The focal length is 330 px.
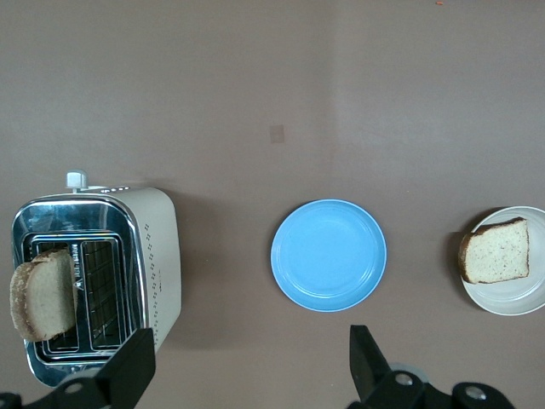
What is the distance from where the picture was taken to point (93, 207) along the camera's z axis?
384mm

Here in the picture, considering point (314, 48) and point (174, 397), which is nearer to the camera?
point (314, 48)

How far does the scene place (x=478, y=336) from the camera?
2.010ft

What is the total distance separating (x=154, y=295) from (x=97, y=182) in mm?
249

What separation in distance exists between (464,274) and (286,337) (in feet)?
1.079

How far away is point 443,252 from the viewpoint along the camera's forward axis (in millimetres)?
590

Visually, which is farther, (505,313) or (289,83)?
(505,313)

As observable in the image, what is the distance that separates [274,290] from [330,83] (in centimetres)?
36.8

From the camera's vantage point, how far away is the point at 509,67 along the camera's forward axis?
21.75 inches

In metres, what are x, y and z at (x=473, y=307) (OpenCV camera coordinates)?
(0.366, 0.183, 0.605)

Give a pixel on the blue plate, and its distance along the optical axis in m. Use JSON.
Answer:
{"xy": [328, 256], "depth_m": 0.579}

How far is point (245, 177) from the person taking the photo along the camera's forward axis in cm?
56.5

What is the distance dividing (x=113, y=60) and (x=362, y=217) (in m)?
0.487

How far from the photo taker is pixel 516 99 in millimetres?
559

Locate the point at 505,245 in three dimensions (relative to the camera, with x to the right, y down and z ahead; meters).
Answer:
(0.396, 0.065, 0.562)

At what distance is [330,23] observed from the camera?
536 millimetres

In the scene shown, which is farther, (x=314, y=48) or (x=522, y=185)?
(x=522, y=185)

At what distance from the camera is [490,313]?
0.607 meters
